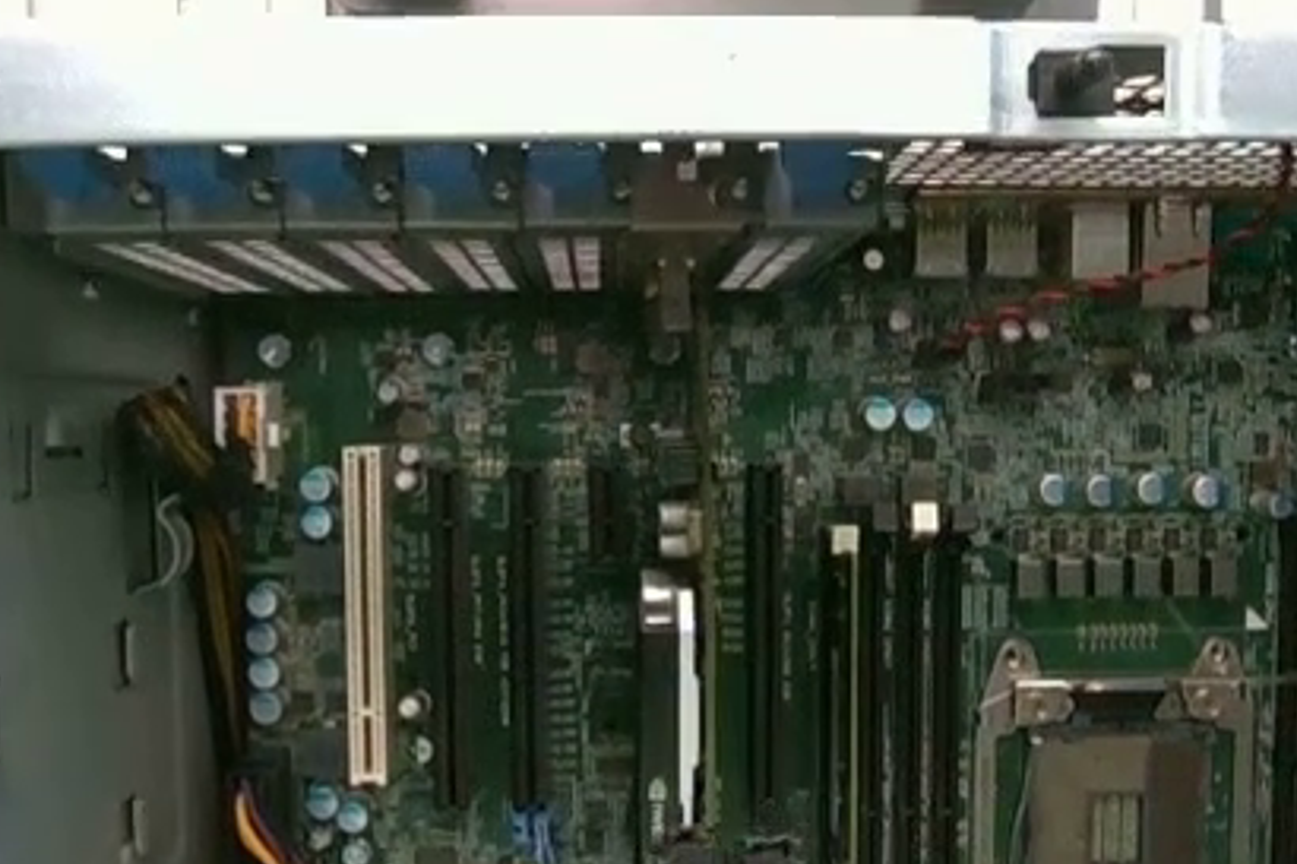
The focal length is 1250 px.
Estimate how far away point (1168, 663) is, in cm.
33.4
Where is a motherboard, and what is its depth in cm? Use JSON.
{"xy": [836, 606], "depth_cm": 32.0}
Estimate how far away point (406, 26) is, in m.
0.17
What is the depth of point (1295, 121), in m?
0.18
